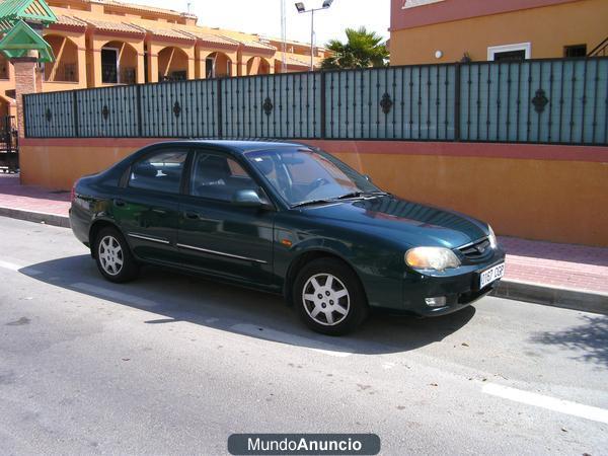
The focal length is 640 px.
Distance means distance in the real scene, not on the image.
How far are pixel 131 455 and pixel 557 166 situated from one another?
7221 mm

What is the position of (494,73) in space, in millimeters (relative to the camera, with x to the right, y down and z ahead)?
(2763, -2247, 9266)

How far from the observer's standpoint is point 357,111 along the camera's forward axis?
35.4 feet

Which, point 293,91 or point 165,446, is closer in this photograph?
point 165,446

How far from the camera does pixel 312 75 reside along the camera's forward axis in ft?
37.0

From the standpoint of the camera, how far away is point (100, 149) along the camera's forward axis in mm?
15320

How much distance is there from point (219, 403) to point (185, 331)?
1531 mm

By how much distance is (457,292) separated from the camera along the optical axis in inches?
197

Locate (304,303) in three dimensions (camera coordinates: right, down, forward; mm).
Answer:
(4, 634, 5352)

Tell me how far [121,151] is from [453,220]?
1097 centimetres

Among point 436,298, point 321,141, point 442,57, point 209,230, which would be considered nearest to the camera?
point 436,298

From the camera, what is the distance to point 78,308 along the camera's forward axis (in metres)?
6.12

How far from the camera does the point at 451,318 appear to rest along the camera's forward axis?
584 cm

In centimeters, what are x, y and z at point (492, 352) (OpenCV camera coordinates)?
(149, 98, 502)

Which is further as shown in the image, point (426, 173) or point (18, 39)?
point (18, 39)

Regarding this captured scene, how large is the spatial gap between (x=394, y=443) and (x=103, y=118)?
13521mm

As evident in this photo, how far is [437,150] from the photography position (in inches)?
384

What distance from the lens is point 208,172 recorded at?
6160 mm

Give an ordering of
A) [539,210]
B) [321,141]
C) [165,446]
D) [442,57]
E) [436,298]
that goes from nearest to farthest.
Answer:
[165,446]
[436,298]
[539,210]
[321,141]
[442,57]

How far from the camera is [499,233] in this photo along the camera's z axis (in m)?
9.37

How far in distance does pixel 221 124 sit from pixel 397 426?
10081 millimetres

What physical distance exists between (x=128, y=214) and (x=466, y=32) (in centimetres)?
1066

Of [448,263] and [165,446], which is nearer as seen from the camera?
[165,446]
